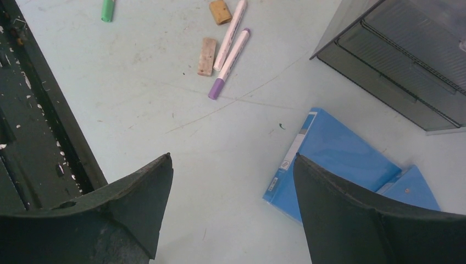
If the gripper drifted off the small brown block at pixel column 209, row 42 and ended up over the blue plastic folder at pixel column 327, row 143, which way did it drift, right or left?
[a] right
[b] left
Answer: a
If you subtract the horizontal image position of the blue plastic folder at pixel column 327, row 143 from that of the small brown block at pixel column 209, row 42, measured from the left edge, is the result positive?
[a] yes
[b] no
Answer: b
